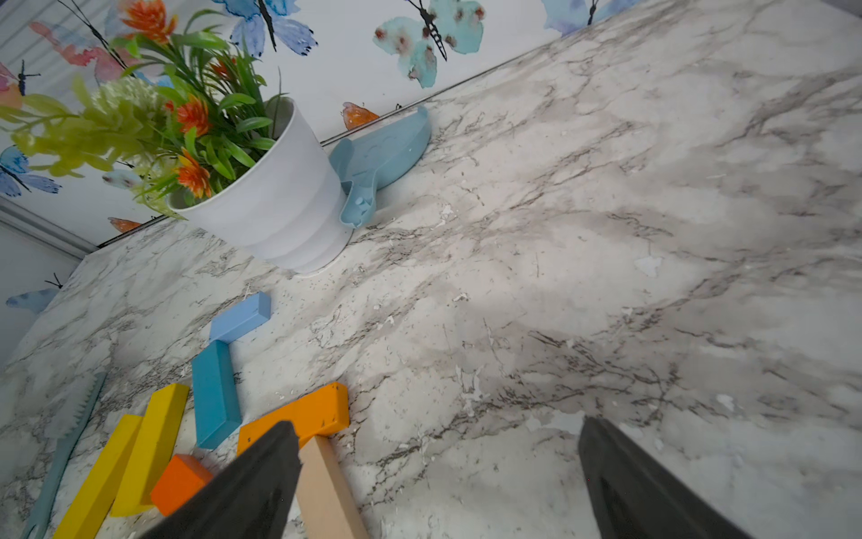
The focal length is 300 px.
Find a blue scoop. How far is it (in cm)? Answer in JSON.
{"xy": [390, 160], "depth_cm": 32.3}
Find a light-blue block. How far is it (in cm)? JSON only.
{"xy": [247, 315], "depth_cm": 29.8}
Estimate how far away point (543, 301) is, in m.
0.211
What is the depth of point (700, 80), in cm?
26.1
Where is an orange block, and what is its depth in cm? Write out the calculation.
Pixel: (318, 416)
Endpoints: (284, 405), (303, 445)
Span in pixels = √((303 − 284)² + (445 − 405)²) = 44 px
Actual span ≈ 3.2 cm
Depth = focal length × actual span ÷ span in pixels = 300 × 3.2 ÷ 44 = 21.8 cm
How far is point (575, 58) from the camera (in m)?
0.344
